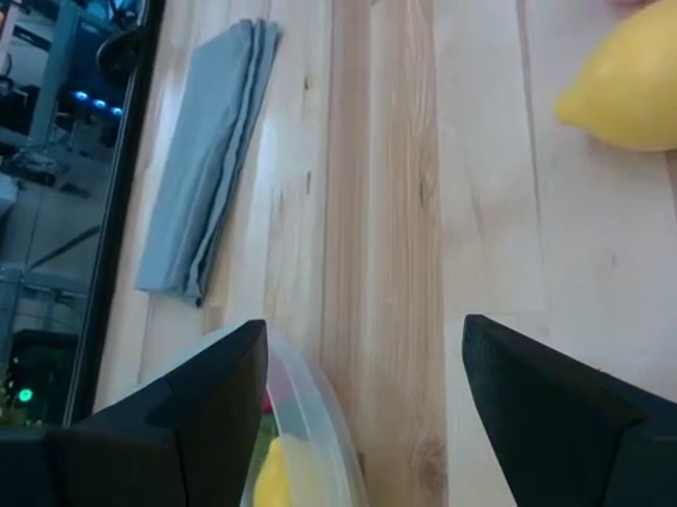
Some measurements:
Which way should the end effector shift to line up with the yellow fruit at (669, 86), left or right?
right
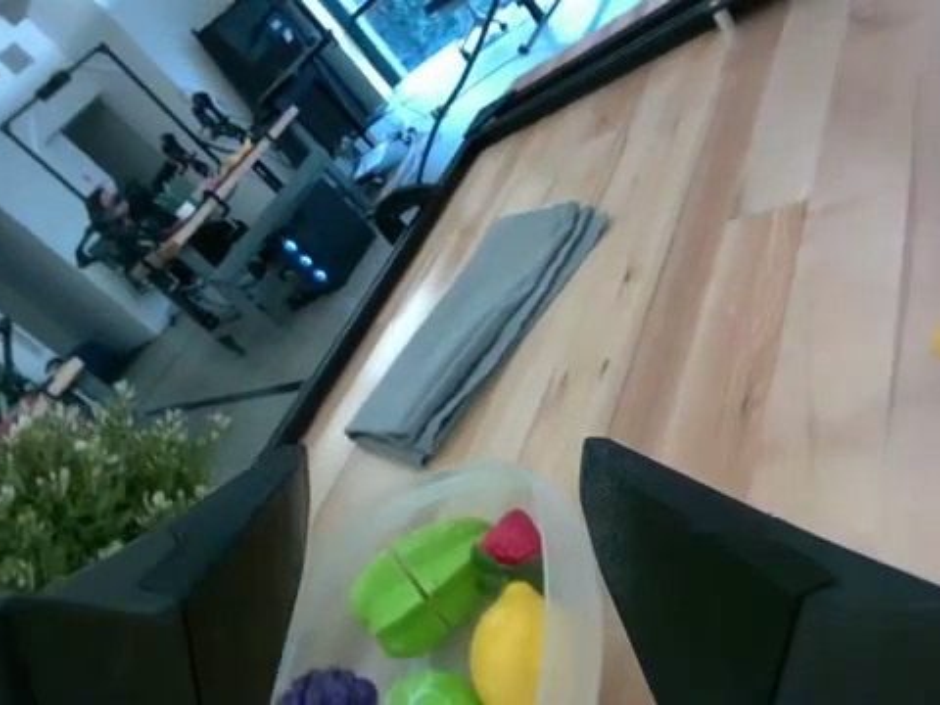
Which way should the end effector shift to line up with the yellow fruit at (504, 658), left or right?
right
